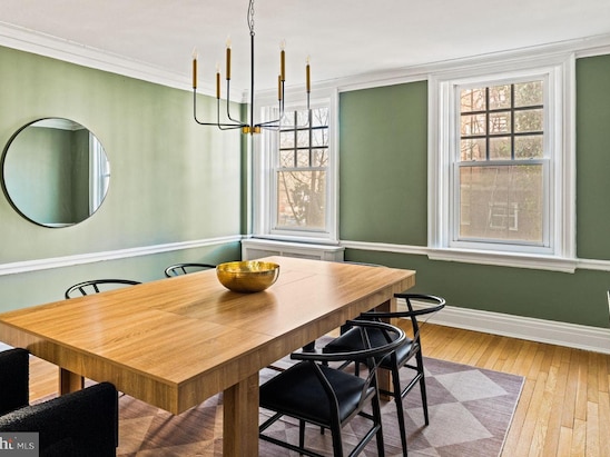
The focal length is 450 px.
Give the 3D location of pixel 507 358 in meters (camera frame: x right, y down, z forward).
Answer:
(1.54, 1.00, 3.35)

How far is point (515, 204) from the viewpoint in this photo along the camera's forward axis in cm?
385

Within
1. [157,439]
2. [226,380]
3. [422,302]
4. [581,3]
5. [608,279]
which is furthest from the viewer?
[422,302]

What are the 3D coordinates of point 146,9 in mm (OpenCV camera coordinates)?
(-1027, -1421, 2925)

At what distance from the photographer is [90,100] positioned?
12.6 feet

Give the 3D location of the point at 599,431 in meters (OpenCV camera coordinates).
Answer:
(1.57, 1.08, 2.31)

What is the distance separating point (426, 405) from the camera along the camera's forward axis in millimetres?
2487

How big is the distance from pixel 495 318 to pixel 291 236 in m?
2.37

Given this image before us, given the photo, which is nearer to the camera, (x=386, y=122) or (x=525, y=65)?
(x=525, y=65)

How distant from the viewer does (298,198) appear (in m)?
5.19

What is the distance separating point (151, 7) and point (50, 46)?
118 centimetres

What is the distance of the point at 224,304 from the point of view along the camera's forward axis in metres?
2.10

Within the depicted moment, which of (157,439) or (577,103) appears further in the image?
(577,103)

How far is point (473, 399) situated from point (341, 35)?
2.70 metres

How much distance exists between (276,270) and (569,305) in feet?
8.67

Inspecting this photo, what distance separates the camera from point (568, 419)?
245 centimetres

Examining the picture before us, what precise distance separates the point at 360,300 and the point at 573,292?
2344 mm

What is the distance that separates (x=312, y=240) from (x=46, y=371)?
2.72 meters

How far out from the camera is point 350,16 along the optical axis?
9.77 ft

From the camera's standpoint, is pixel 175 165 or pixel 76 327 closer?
pixel 76 327

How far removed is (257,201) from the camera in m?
5.36

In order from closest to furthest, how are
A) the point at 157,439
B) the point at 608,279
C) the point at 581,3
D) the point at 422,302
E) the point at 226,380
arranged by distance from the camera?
the point at 226,380 → the point at 157,439 → the point at 581,3 → the point at 608,279 → the point at 422,302

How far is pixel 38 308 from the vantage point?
2.02 m
